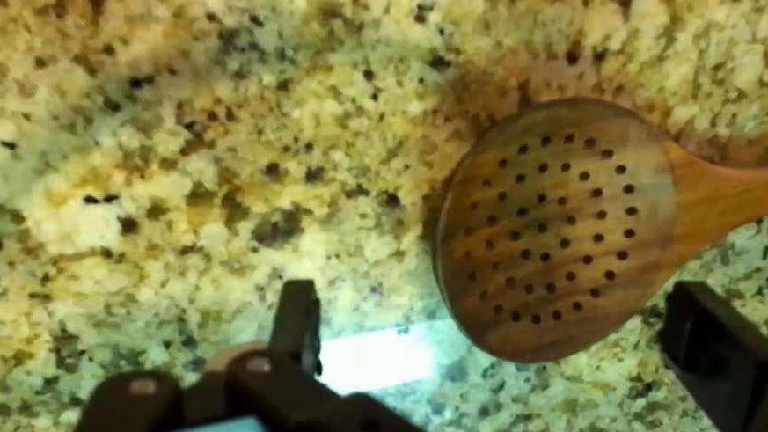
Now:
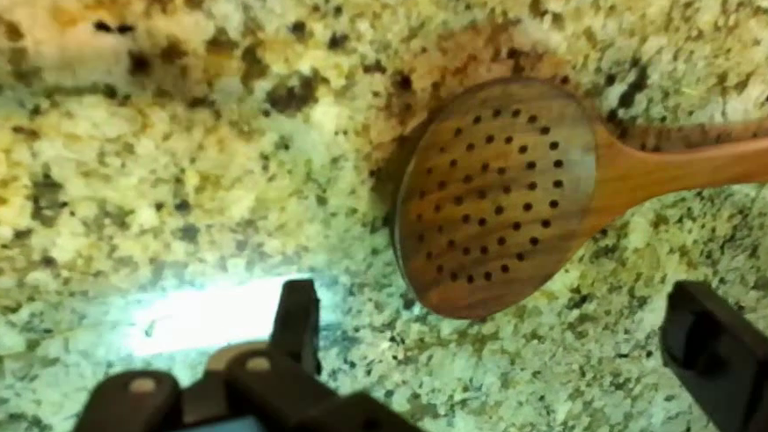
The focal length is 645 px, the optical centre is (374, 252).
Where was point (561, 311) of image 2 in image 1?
[621, 401]
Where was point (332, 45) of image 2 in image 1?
[310, 178]
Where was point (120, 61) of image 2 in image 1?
[111, 225]
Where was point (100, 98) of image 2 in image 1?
[99, 258]
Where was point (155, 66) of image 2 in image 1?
[142, 224]
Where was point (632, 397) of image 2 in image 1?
out of view
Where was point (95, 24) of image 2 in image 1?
[84, 198]
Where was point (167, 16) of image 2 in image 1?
[146, 180]
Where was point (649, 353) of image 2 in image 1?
hidden
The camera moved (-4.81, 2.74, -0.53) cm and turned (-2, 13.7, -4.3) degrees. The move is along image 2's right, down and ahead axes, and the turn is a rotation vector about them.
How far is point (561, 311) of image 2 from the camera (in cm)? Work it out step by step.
In image 1: (621, 401)
Lens distortion: small
Corrected for the turn = (621, 401) rotated by (2, -13.7, 4.3) degrees = (445, 381)
Shift in x = 445 − 561 = -116 px
Pixels from centre = 445 − 374 = 71 px
Depth = (focal length × move right − pixels from centre × move ahead) ÷ shift = (645 × (-4.81) − 71 × (-0.53)) ÷ (-116) = (-3102.45 − (-37.63)) ÷ (-116) = -3064.82 ÷ (-116) = 26.4 cm
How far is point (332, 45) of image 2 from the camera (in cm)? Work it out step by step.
In image 1: (310, 178)
Lens distortion: small
Corrected for the turn = (310, 178) rotated by (2, -13.7, 4.3) degrees = (154, 139)
Shift in x = 154 − 332 = -178 px
Pixels from centre = 154 − 374 = -220 px
Depth = (focal length × move right − pixels from centre × move ahead) ÷ shift = (645 × (-4.81) − (-220) × (-0.53)) ÷ (-178) = (-3102.45 − 116.6) ÷ (-178) = -3219.05 ÷ (-178) = 18.1 cm
